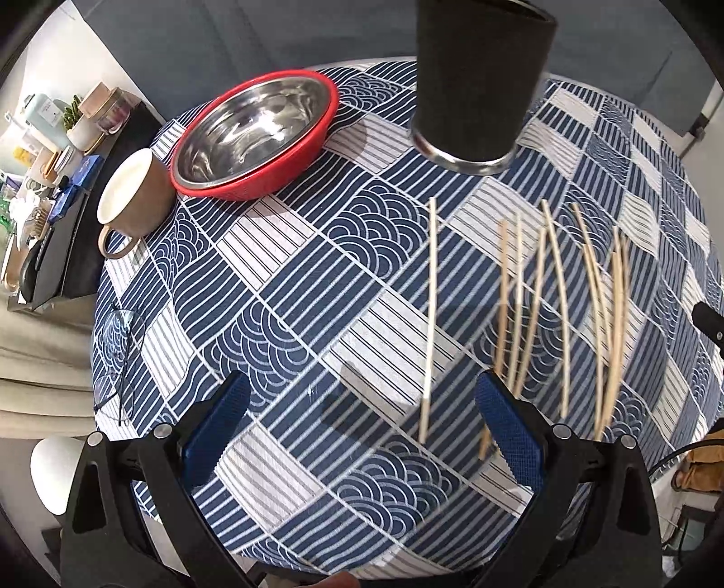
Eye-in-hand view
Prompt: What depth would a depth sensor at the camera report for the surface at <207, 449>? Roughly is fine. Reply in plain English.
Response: In this image, the depth of the surface at <207, 449> is roughly 7 cm.

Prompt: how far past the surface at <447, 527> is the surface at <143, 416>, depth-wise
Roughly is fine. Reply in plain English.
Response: From the camera, the surface at <143, 416> is more distant than the surface at <447, 527> by 5 cm.

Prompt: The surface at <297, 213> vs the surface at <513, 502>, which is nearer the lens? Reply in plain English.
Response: Weighing the surface at <297, 213> against the surface at <513, 502> for camera distance, the nearer is the surface at <513, 502>.

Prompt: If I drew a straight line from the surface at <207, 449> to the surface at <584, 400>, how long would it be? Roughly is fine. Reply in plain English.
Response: As the crow flies, the surface at <207, 449> to the surface at <584, 400> is 26 cm.

